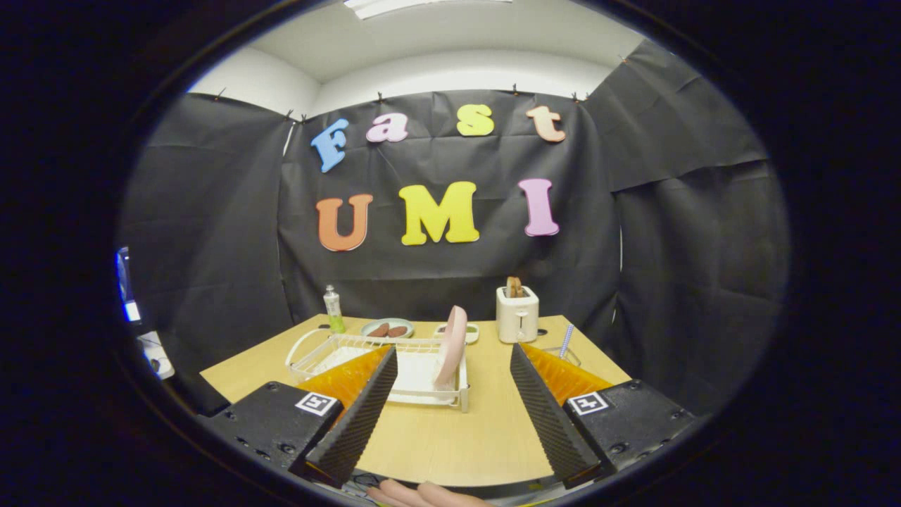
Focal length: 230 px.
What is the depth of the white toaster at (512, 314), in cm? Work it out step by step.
Actual span ≈ 13.1 cm
Edge pixels: (495, 314), (538, 314)
Apparent span = 538 - 495 = 43 px
Distance from the camera = focal length * actual span / apparent span = 230 * 13.1 / 43 = 70.1 cm
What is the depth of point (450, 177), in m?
0.967
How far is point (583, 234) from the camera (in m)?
0.971
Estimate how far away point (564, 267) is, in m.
0.990
